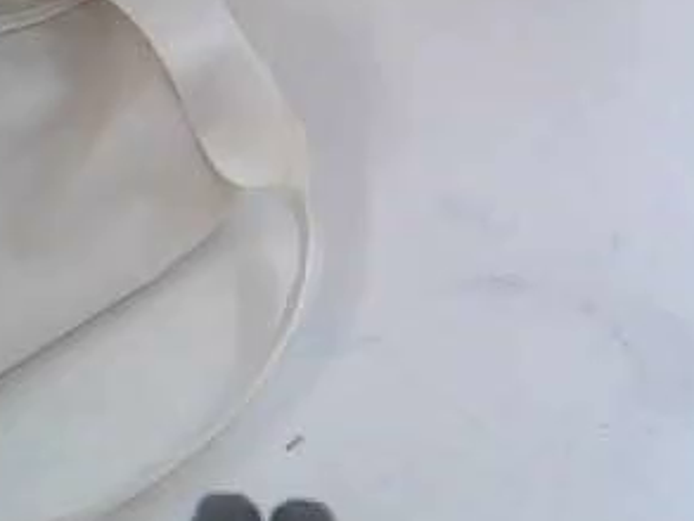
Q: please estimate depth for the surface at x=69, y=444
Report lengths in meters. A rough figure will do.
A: Its depth is about 0.35 m.
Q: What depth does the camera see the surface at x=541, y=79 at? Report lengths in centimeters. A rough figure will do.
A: Depth: 55 cm.
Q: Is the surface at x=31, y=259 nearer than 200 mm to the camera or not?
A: No
